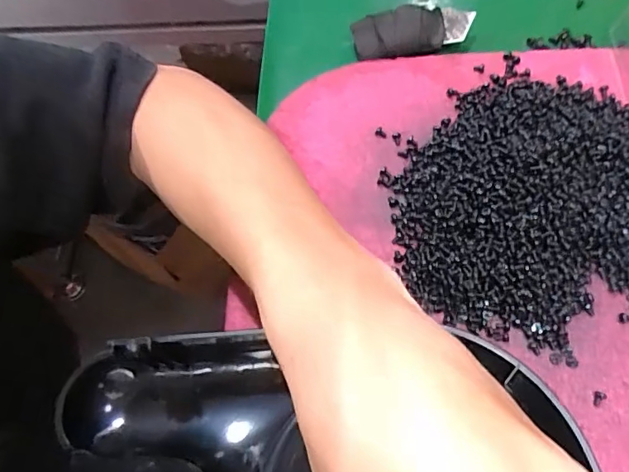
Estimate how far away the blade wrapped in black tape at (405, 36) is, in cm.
30.8
